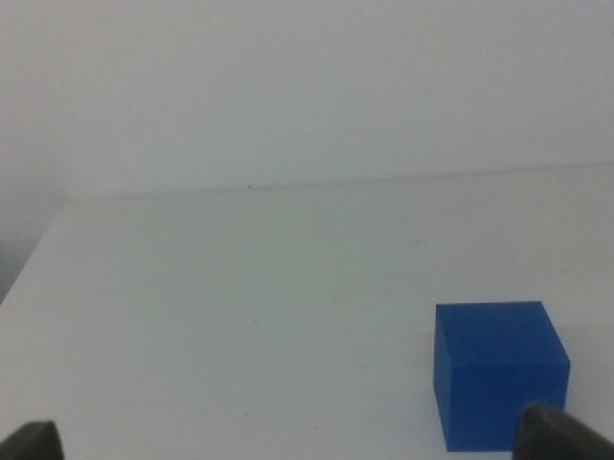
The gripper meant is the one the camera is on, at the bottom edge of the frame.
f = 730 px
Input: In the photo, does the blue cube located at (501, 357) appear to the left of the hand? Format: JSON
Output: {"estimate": false}
